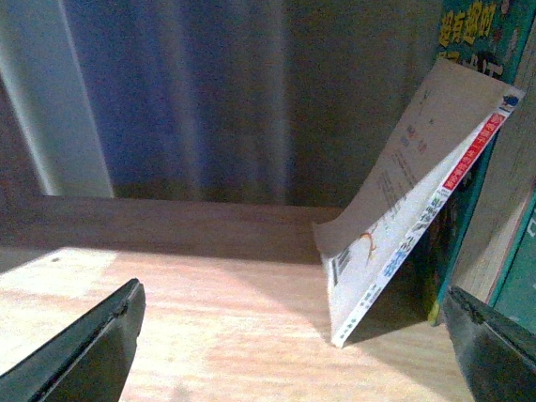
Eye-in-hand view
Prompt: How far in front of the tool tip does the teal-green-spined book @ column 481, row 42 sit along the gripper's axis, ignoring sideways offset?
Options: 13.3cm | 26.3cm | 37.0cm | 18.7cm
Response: 18.7cm

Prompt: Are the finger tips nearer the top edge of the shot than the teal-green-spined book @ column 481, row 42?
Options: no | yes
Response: no

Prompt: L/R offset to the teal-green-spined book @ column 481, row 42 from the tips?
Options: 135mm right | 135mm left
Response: 135mm right

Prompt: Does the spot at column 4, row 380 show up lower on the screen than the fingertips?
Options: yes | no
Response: yes

